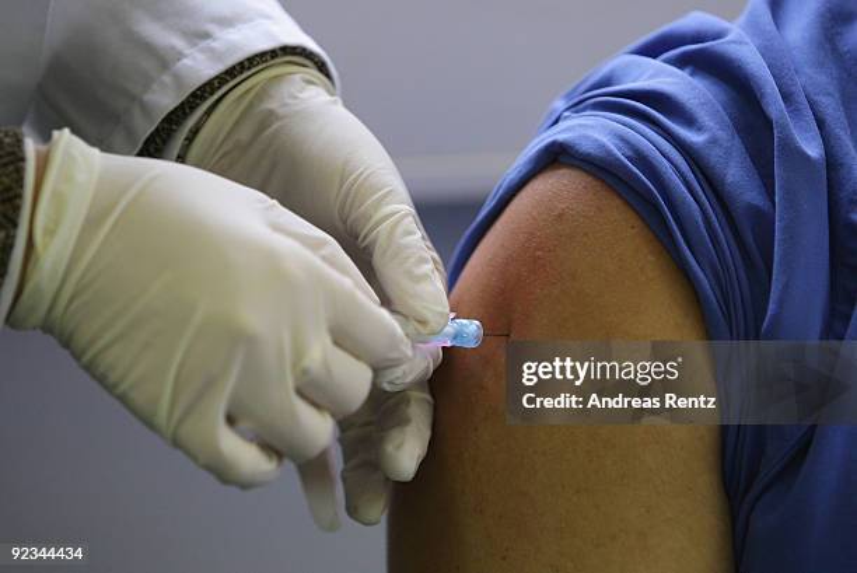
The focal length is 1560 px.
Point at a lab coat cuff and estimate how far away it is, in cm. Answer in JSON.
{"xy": [220, 83], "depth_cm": 70.5}
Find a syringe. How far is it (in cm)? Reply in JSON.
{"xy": [458, 334], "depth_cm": 63.3}
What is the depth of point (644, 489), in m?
0.61
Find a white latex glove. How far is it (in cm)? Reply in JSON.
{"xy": [375, 237], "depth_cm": 66.1}
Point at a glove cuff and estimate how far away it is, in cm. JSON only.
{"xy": [56, 227], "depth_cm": 55.7}
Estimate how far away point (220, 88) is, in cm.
70.5
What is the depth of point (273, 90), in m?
0.72
